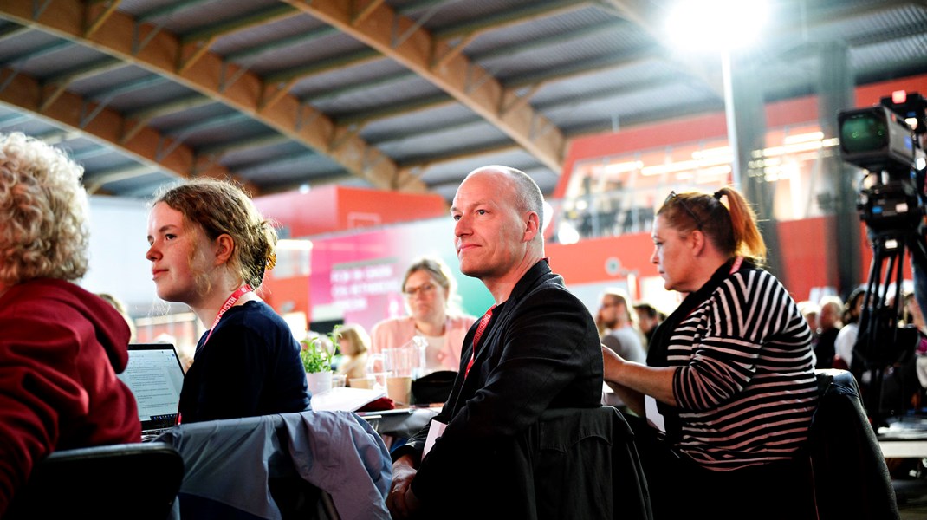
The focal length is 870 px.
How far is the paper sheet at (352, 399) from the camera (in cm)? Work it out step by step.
Edge pixels: (312, 395), (383, 397)
Physical size ≈ 19.3 cm
Size in the image = sqrt((383 - 312)^2 + (397 - 395)^2) = 71 px
Depth = focal length * physical size / size in the image = 870 * 19.3 / 71 = 236.5 cm
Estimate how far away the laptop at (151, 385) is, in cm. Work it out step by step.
Edge pixels: (131, 343), (165, 430)
Physical size ≈ 21.5 cm
Size in the image = sqrt((165 - 131)^2 + (430 - 343)^2) = 93 px
Depth = focal length * physical size / size in the image = 870 * 21.5 / 93 = 201.1 cm
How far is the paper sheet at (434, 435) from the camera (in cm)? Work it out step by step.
Edge pixels: (440, 422), (421, 459)
Physical size ≈ 8.7 cm
Size in the image = sqrt((440 - 421)^2 + (459 - 422)^2) = 42 px
Depth = focal length * physical size / size in the image = 870 * 8.7 / 42 = 180.2 cm
